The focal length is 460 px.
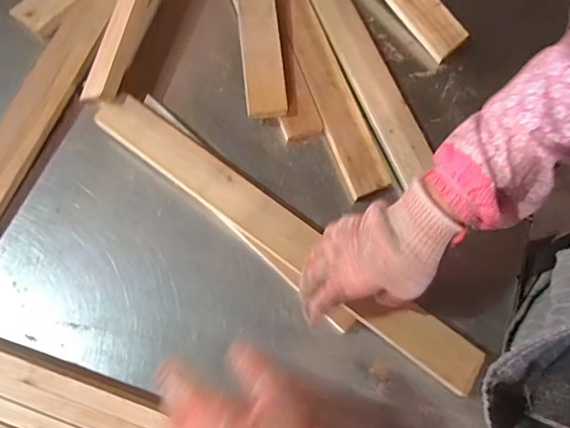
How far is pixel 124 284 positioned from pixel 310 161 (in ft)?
0.906

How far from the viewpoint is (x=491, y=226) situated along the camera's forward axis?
39.0 centimetres

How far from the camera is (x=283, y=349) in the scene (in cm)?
52.3

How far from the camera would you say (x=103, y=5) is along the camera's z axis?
24.91 inches

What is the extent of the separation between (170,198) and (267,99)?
0.177m

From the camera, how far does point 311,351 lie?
521 mm

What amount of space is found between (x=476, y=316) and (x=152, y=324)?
1.246 ft

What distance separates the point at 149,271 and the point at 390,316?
0.936ft

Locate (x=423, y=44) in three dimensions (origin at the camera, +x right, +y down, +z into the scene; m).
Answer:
(0.197, -0.240, 0.647)

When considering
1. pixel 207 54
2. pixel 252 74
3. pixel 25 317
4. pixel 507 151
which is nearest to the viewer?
pixel 507 151

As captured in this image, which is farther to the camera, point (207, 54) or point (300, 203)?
point (207, 54)

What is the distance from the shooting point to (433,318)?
49.0cm

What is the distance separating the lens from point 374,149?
58.0 centimetres

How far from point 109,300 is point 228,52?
360 millimetres

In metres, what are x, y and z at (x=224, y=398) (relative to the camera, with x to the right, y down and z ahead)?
(-0.044, 0.136, 0.336)

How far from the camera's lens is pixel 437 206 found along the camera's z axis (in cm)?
38.6

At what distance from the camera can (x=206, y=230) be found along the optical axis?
57.9cm

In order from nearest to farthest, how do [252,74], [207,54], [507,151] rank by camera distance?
[507,151], [252,74], [207,54]

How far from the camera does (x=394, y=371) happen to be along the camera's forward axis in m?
0.518

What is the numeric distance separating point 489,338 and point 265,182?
1.069 ft

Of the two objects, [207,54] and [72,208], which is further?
[207,54]

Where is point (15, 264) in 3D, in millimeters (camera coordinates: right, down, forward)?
(-315, 59, 534)

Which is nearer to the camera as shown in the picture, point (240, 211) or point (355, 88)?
point (240, 211)
